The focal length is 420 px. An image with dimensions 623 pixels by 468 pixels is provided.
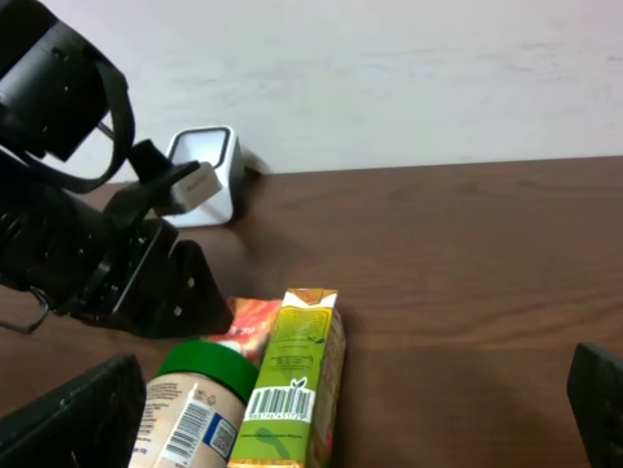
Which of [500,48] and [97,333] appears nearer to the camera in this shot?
[97,333]

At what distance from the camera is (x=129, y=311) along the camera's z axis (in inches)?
9.65

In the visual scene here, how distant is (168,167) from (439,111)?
0.383 m

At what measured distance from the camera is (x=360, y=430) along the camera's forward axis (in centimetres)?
26.1

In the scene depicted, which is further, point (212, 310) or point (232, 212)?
point (232, 212)

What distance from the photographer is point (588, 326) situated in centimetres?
30.2

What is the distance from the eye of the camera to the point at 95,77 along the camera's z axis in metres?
0.239

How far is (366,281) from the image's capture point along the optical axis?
1.275ft

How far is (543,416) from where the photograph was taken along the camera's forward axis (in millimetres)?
248

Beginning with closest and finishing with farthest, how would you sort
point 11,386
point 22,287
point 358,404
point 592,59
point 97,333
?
point 22,287 → point 358,404 → point 11,386 → point 97,333 → point 592,59

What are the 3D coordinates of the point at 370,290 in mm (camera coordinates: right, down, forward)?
(54, 51, 377)

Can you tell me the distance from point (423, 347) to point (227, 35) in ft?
1.489

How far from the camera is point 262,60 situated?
554 mm

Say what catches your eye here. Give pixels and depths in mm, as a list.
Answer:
- green carton (284, 399): 222 mm
- jar (184, 423): 212 mm

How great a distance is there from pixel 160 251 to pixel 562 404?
0.268 m

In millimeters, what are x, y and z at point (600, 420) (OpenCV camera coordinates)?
(58, 37, 79)

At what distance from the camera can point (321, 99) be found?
569 millimetres

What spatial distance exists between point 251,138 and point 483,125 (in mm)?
326
